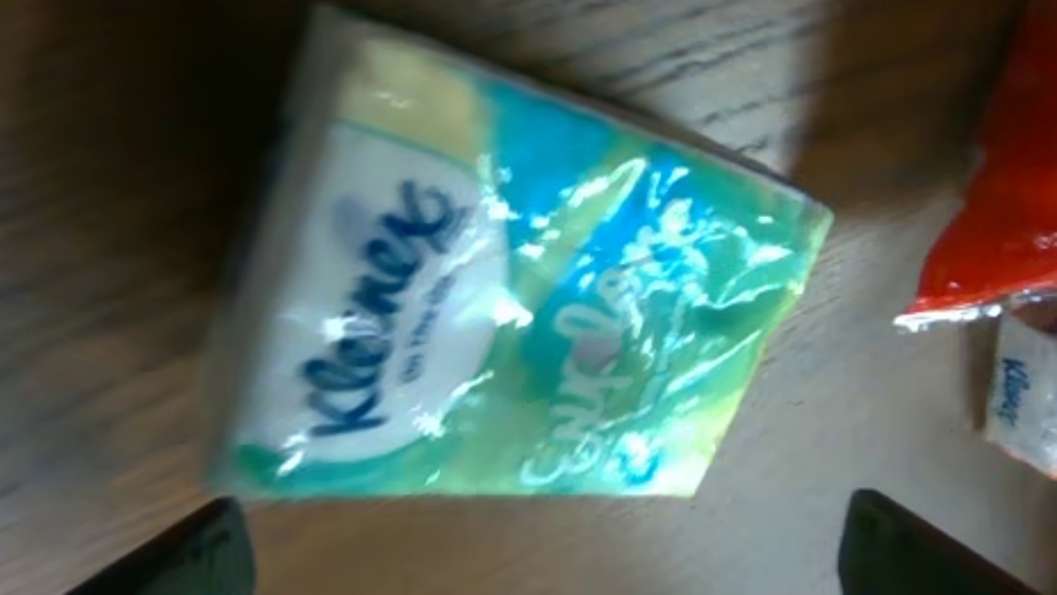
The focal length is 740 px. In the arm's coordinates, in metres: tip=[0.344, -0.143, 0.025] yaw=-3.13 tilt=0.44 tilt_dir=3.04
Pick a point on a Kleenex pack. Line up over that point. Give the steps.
Kleenex pack: at (527, 267)
Spot straight below the gripper: (524, 499)
Offset right in the image ≈ 0.001 m
Offset up in the image ≈ 0.035 m
Image right, in the arm's axes = (cos(yaw), sin(yaw)) = (cos(-3.13), sin(-3.13)) = (-1.000, -0.012)
Image up, in the arm's axes = (-sin(yaw), cos(yaw)) = (0.012, -1.000)
Move = offset right × image right + offset up × image up = 0.001 × (-1.000, -0.012) + 0.035 × (0.012, -1.000) = (-0.001, -0.035) m
Goal = tip + move = (0.344, -0.143) + (-0.001, -0.035) = (0.343, -0.178) m
Distance to move = √((-0.001)² + (-0.035)²) = 0.035 m
Lined up to begin with (within 0.02 m)? 0.035 ≥ 0.02, so no
